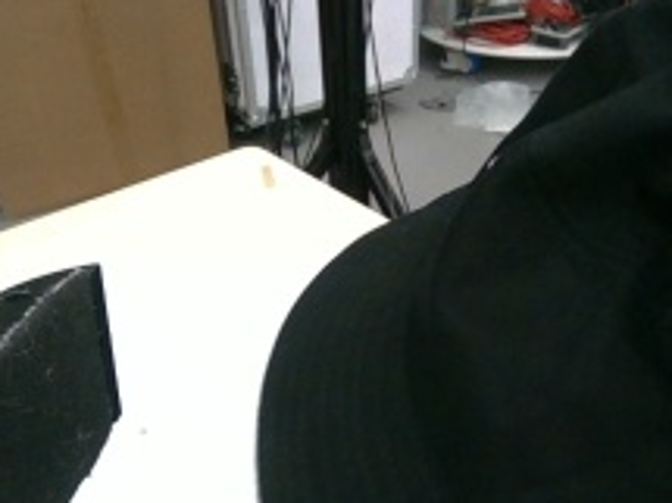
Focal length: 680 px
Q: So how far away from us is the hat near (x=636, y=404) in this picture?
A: 0.171 m
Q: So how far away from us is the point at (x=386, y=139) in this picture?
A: 2.420 m
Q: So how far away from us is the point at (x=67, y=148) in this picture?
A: 2.040 m
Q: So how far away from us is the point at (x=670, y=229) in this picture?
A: 0.177 m
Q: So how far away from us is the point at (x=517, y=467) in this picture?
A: 0.179 m
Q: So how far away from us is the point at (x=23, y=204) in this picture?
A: 2.055 m
